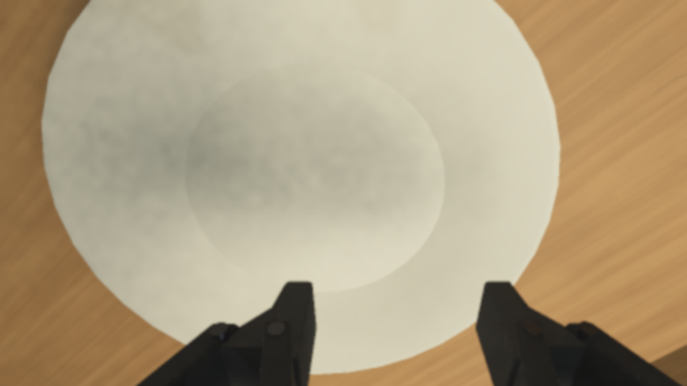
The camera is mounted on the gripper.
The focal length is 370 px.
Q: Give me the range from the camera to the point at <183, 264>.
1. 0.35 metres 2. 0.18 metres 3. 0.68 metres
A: 2
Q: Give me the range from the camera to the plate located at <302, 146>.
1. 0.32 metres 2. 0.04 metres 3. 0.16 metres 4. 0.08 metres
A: 3
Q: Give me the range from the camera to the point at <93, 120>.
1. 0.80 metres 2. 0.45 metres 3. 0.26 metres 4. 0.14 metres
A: 4
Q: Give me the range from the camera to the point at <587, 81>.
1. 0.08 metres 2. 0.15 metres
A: 2
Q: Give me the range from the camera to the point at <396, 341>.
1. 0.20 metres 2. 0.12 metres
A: 1
